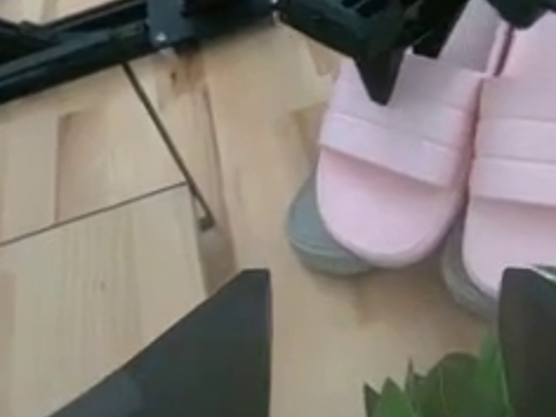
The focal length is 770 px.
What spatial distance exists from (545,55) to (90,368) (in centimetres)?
32.9

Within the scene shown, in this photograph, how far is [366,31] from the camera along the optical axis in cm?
35.2

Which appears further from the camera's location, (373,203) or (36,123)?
(36,123)

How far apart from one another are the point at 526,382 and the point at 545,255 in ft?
1.11

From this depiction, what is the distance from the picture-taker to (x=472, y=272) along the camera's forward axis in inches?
17.02

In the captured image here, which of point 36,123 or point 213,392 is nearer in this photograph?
point 213,392

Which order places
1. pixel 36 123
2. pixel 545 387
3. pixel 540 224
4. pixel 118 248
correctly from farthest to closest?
pixel 36 123 → pixel 118 248 → pixel 540 224 → pixel 545 387

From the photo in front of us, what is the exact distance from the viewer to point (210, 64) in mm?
678

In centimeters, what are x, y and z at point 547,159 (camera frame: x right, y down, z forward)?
(14.8, -2.7, 40.6)

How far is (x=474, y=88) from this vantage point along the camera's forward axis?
17.05 inches

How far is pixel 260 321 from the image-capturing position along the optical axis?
0.294 ft

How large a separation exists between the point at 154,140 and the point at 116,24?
6.03 inches

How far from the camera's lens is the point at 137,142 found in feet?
2.11

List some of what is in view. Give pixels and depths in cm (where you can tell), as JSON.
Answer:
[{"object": "shelf", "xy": [168, 144], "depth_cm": 62.8}, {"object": "plant", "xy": [462, 404]}]

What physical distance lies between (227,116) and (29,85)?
214mm

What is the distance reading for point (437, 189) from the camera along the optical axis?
0.45 meters

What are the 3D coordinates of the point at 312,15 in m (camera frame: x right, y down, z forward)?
(0.017, -0.093, 0.362)

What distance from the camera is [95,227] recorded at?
0.54 meters
